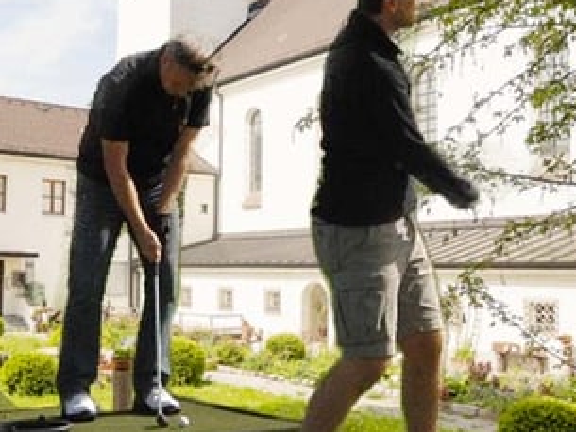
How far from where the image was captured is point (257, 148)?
9.60 meters

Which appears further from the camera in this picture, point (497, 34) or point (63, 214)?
point (63, 214)

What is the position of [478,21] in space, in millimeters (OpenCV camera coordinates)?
(565, -583, 2953)

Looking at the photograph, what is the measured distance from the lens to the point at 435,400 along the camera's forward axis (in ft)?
7.27

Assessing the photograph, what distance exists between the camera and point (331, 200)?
6.67 ft

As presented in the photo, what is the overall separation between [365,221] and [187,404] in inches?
95.8

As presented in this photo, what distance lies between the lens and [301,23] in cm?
1045

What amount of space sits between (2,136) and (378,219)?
15.4 feet

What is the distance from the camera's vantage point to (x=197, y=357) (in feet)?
29.7

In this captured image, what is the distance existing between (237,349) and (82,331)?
9552mm

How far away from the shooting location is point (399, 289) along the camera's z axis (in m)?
2.12

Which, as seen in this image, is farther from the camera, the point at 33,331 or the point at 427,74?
the point at 33,331

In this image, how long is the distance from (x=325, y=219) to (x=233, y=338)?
11317 millimetres

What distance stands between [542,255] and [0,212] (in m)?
6.18

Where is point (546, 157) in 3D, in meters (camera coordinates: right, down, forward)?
(0.87, -0.20, 3.38)

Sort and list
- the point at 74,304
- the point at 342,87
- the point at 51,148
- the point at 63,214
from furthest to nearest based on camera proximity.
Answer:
1. the point at 63,214
2. the point at 51,148
3. the point at 74,304
4. the point at 342,87

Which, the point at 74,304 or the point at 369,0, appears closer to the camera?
the point at 369,0

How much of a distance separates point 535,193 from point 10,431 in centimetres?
201

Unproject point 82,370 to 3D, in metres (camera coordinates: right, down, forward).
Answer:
(-0.57, 0.43, 2.62)

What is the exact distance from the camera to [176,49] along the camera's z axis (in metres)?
2.25

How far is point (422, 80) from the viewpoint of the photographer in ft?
10.4

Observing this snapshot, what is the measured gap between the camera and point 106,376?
7801mm

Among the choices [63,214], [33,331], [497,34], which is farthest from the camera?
[33,331]
